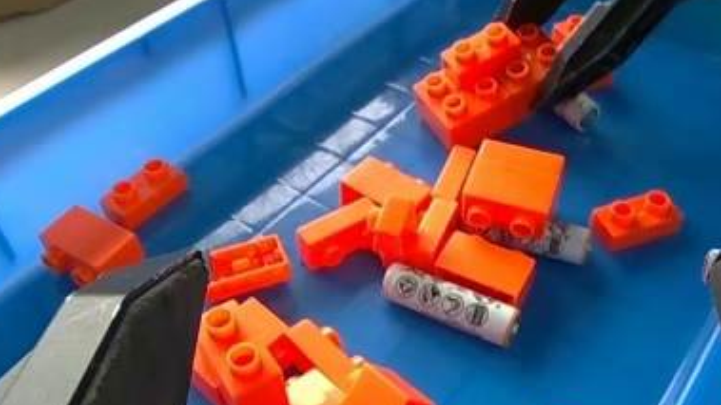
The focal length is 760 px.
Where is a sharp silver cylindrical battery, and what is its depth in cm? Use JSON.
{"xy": [440, 301], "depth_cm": 23.5}
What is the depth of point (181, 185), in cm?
27.8
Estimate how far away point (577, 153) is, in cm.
29.8
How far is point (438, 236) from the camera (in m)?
0.25
